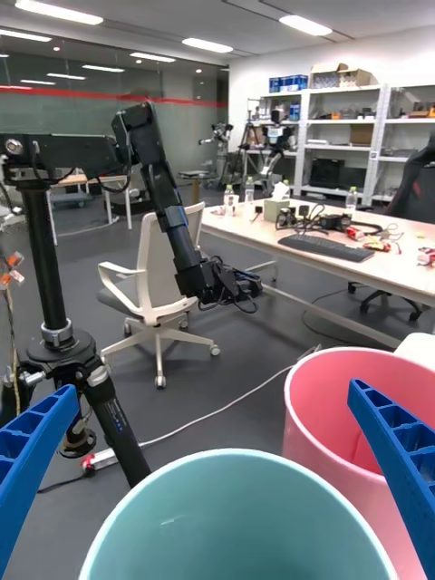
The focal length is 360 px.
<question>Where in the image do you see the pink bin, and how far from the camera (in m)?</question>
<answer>column 335, row 407, 0.39 m</answer>
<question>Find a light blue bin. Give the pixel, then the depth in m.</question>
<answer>column 236, row 517, 0.26 m</answer>
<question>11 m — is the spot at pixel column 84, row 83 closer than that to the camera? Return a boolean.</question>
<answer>True</answer>
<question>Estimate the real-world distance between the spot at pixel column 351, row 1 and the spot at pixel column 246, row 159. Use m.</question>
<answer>2.89 m.</answer>
